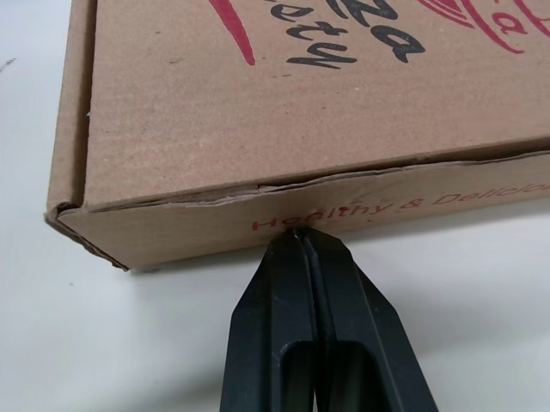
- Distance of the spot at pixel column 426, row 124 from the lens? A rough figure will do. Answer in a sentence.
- In camera coordinates, the spot at pixel column 426, row 124 has a depth of 3 in.
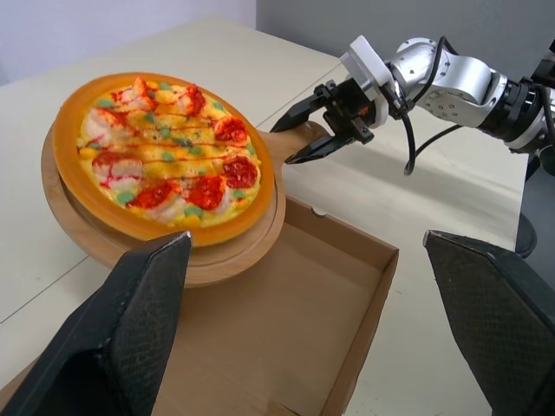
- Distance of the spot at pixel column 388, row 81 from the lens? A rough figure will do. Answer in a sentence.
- In camera coordinates, the spot at pixel column 388, row 81 has a depth of 11 in.
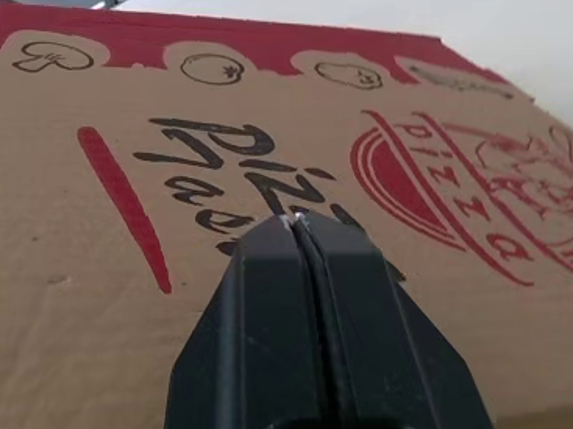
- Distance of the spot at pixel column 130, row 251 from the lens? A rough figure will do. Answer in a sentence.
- In camera coordinates, the spot at pixel column 130, row 251 has a depth of 4 in.
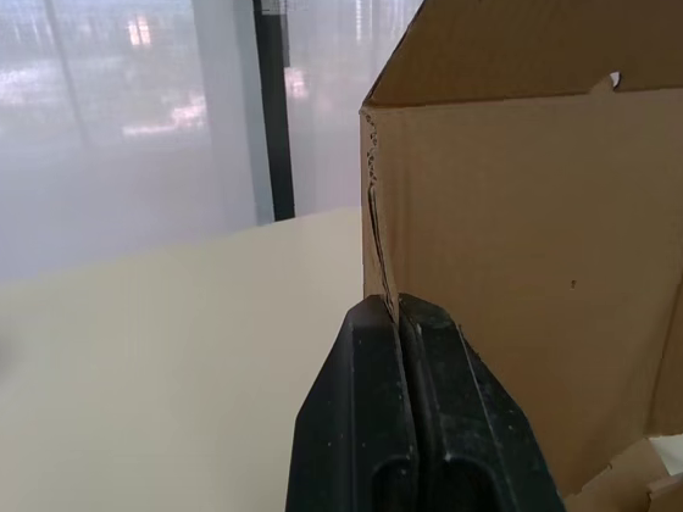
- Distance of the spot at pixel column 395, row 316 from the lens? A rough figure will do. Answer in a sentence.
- In camera coordinates, the spot at pixel column 395, row 316 has a depth of 3 in.
